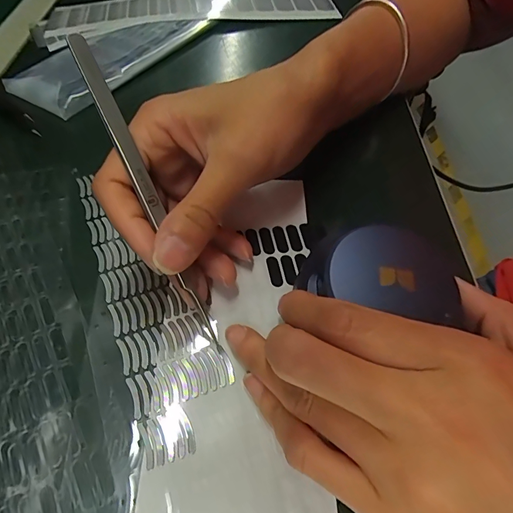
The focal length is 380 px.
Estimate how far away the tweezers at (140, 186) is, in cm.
17.8
